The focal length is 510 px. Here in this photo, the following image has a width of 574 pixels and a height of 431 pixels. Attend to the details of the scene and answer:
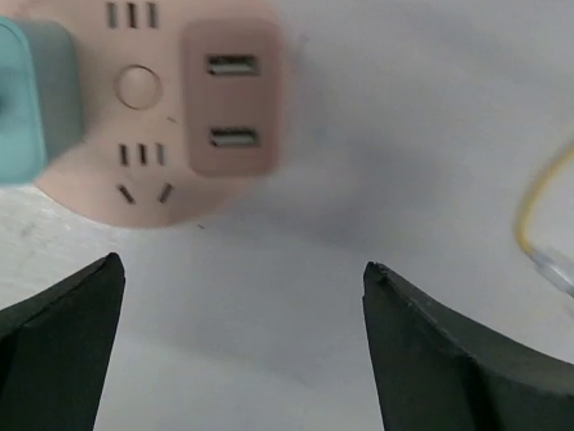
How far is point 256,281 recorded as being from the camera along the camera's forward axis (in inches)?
8.80

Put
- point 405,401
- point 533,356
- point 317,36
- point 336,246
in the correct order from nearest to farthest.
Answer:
point 533,356, point 405,401, point 317,36, point 336,246

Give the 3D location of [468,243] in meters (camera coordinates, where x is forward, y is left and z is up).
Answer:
(0.230, -0.081, -0.013)

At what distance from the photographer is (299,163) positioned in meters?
0.208

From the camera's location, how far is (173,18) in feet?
0.529

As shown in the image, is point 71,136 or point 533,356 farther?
point 71,136

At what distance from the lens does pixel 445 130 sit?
0.211 metres

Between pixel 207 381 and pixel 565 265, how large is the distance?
0.176 meters

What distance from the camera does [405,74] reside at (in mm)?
201

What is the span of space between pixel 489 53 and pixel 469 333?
145 millimetres

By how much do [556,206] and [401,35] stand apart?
0.105 m

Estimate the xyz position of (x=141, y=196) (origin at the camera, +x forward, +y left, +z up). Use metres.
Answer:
(0.178, 0.052, 0.007)

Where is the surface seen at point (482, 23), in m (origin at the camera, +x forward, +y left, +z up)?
(0.198, -0.076, 0.074)

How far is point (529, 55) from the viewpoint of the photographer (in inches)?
8.04

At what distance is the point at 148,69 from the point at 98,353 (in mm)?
92

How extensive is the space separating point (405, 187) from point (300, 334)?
82 mm

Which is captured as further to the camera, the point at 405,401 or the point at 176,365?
the point at 176,365

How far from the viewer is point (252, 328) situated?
23.1 cm

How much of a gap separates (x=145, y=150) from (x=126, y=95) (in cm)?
2.0

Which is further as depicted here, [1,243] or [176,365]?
[176,365]

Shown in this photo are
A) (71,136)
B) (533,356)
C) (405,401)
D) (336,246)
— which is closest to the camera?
(533,356)

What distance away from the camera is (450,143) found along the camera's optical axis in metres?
0.213

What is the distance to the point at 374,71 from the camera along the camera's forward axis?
0.199 metres
